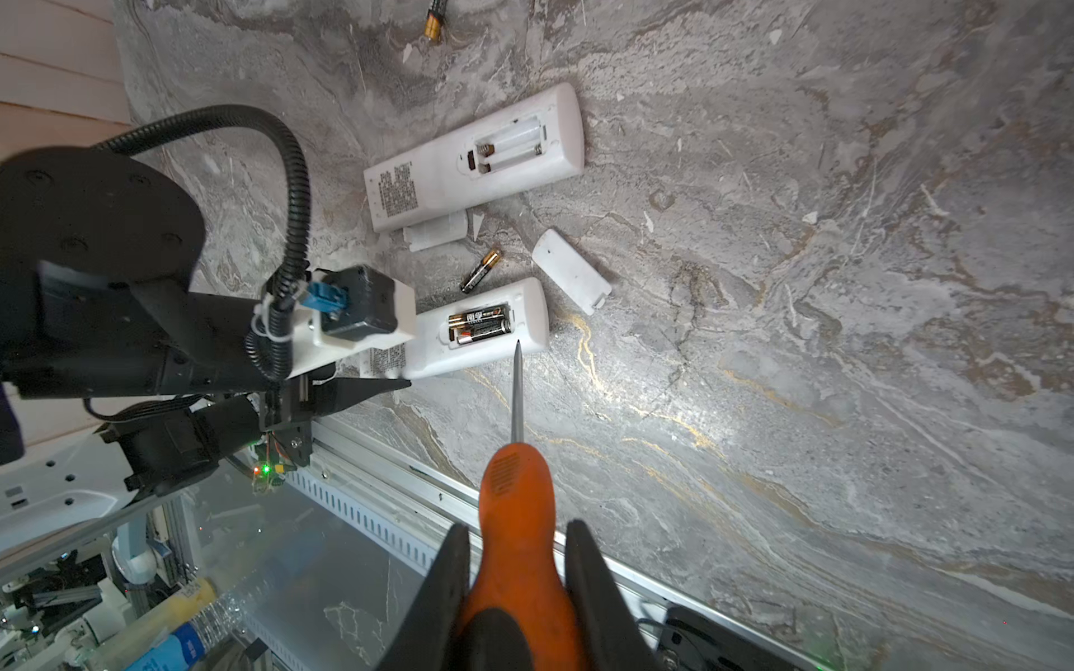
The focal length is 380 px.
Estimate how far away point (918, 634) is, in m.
0.21
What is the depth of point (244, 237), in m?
0.43
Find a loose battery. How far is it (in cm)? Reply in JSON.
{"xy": [481, 270], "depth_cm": 28.8}
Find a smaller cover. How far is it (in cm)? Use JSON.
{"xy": [435, 230], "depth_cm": 29.9}
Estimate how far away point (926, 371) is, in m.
0.19
